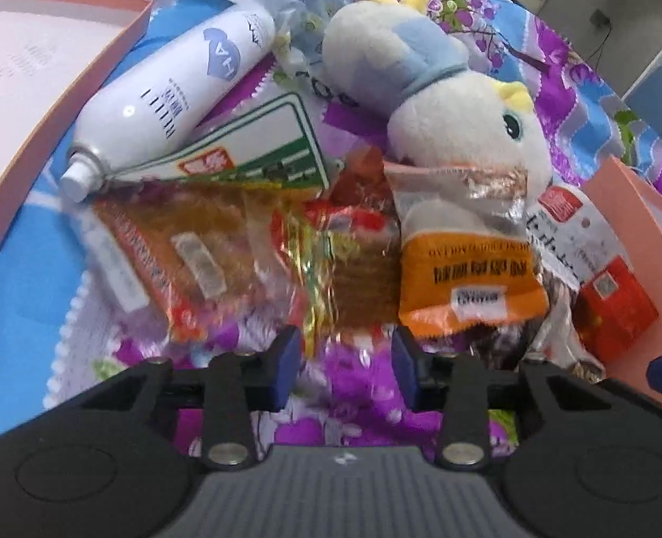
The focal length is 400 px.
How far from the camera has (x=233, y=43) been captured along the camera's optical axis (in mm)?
248

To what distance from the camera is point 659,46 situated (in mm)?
1150

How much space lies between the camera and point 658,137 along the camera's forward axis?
0.623 meters

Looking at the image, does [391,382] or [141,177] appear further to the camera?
[391,382]

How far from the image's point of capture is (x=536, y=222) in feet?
0.883

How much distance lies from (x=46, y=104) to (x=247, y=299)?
20.2cm

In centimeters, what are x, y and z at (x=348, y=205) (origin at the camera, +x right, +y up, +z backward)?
(1.1, 4.2, -26.4)

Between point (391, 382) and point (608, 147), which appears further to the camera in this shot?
point (608, 147)

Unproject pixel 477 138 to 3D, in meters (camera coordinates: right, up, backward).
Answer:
(0.098, 0.086, -0.244)

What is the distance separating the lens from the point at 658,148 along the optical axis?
625 millimetres

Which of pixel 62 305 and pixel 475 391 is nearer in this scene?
pixel 475 391

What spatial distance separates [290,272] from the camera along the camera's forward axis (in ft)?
0.675

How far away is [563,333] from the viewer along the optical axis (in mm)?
217

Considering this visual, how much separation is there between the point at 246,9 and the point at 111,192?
0.203m

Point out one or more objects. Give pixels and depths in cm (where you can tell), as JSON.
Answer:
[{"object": "orange pouch", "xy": [465, 276], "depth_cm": 22.6}, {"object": "purple flowered bedspread", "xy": [359, 420], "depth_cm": 18.2}, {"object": "plush toy", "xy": [455, 122], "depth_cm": 24.5}, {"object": "clear orange packet", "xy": [188, 255]}, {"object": "shallow pink lid", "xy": [82, 90], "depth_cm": 20.2}, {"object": "gold-foil cracker packet", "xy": [348, 276], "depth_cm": 22.2}]

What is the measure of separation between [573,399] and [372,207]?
0.194m

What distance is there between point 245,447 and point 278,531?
0.021m

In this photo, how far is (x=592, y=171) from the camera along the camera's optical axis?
56.4cm
